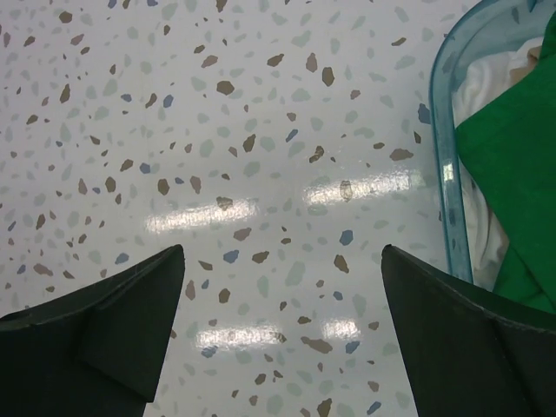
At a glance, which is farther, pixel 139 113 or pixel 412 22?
pixel 139 113

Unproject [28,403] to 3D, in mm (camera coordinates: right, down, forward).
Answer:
(-48, 36, 64)

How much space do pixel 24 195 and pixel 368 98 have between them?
434 mm

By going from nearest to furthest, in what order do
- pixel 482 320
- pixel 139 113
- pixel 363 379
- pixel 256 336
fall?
1. pixel 482 320
2. pixel 363 379
3. pixel 256 336
4. pixel 139 113

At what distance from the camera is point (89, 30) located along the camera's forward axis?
0.423m

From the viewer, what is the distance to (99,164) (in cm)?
40.6

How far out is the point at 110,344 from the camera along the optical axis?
88mm

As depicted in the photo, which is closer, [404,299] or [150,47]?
[404,299]

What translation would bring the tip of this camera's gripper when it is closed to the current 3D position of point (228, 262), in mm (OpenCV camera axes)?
(-58, 33, 210)

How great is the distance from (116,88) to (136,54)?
1.85 inches

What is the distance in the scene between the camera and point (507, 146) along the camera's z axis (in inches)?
9.11

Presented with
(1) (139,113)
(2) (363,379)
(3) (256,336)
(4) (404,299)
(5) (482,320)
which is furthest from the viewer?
(1) (139,113)

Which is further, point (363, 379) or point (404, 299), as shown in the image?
point (363, 379)

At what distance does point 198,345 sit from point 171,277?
26.0 cm

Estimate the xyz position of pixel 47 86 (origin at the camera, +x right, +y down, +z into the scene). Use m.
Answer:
(-0.305, -0.164, 0.434)

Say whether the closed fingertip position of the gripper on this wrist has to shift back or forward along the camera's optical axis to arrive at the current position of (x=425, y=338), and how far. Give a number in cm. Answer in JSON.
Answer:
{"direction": "back", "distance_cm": 4.5}

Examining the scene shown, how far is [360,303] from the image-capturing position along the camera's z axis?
32.5 centimetres

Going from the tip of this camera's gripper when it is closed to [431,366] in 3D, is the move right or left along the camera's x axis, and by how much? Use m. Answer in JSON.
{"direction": "right", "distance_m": 0.045}

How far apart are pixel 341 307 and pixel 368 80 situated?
0.734ft

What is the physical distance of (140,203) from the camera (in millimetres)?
389

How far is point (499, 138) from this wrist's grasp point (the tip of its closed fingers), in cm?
18.5

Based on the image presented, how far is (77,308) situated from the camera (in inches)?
3.15

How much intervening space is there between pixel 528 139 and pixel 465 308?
199mm

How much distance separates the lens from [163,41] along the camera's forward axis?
0.396m

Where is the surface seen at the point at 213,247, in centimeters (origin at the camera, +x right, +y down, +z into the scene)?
(-7.6, 3.5, 36.4)

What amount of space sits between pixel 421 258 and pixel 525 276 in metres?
0.086

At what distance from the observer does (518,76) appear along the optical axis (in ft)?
0.805
